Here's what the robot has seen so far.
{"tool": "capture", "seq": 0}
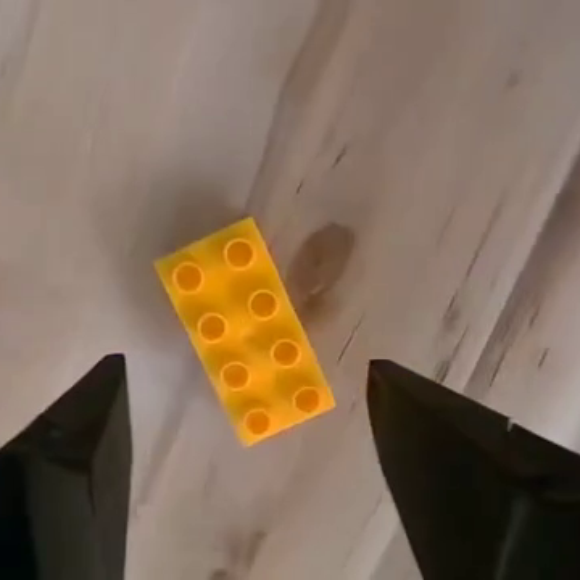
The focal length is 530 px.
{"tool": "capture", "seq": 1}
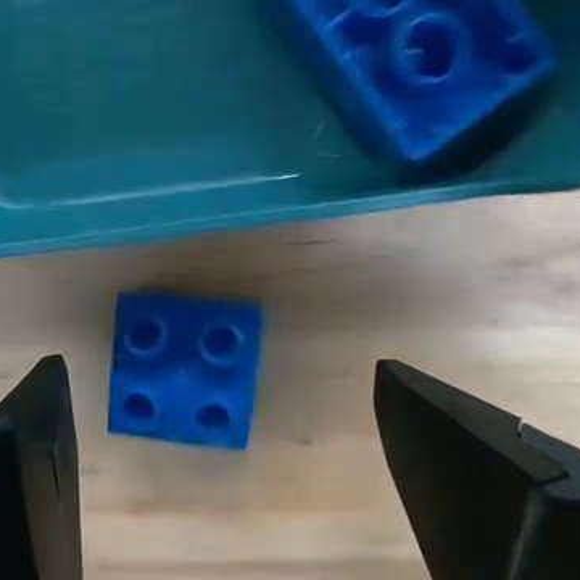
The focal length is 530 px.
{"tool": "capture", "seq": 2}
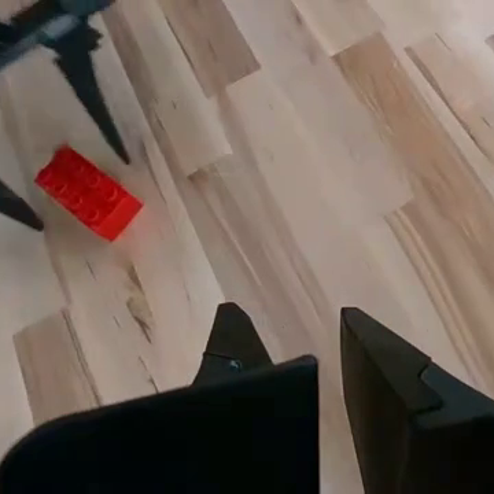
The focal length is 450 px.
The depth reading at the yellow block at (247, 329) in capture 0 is 15.5 centimetres.
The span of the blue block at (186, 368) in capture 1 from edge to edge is 3.3 centimetres.
